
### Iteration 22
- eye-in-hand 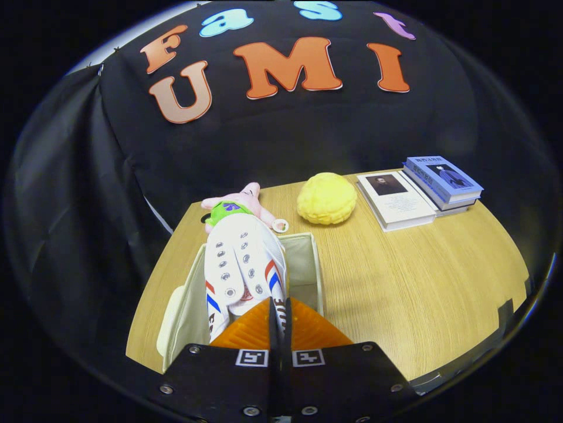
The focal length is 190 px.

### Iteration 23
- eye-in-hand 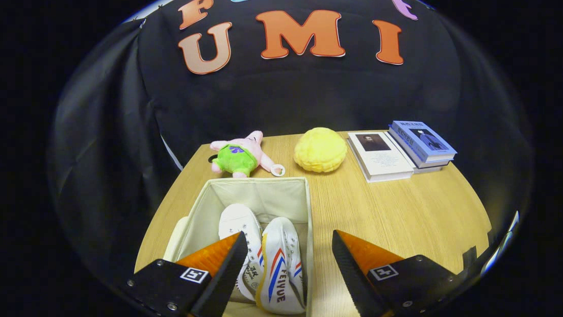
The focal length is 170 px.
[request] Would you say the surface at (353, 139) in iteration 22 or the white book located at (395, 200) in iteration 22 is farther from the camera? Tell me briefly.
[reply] The surface at (353, 139) in iteration 22 is the farther one.
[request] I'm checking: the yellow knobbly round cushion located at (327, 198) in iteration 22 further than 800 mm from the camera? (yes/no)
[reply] No.
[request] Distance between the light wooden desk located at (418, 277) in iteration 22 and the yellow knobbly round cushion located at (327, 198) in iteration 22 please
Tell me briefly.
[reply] They're about 302 mm apart.
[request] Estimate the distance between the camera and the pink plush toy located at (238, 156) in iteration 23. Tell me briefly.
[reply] 482 mm.
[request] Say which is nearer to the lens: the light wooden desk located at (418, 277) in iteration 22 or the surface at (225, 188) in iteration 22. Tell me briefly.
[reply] The light wooden desk located at (418, 277) in iteration 22.
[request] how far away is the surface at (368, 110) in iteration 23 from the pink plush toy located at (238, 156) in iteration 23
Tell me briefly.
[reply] Looks like 688 mm.
